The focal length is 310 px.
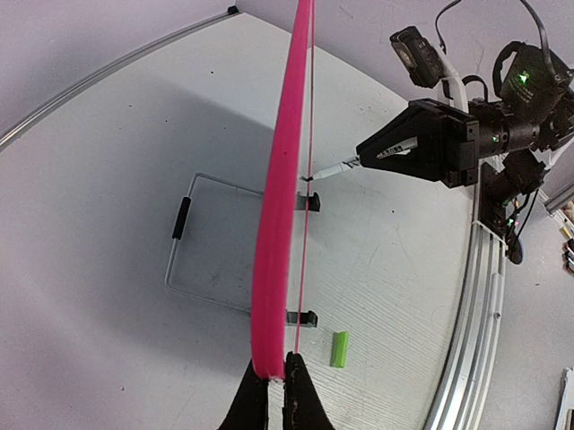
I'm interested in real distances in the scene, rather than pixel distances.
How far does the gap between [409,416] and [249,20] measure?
34.20 inches

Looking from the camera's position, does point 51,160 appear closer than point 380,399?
No

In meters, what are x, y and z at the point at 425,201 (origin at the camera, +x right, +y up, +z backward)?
(0.253, 0.015, -0.489)

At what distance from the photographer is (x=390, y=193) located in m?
0.472

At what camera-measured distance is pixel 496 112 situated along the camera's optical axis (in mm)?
239

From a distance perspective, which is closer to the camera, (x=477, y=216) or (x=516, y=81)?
(x=516, y=81)

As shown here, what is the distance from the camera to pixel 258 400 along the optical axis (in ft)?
0.214

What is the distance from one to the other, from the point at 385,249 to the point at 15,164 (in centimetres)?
54.8

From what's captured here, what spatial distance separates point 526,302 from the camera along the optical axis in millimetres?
428

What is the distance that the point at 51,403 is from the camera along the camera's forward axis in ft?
0.672

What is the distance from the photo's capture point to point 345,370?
311 mm

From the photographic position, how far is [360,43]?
2.134 feet

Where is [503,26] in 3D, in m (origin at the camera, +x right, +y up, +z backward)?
(0.469, 0.384, -0.438)

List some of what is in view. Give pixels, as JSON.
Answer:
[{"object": "wire stand", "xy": [181, 219]}]

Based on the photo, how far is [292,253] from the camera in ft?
1.220

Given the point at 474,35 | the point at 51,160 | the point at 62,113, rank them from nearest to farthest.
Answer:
1. the point at 51,160
2. the point at 62,113
3. the point at 474,35

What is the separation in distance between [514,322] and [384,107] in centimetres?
50.0

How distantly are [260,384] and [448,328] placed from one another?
0.410m
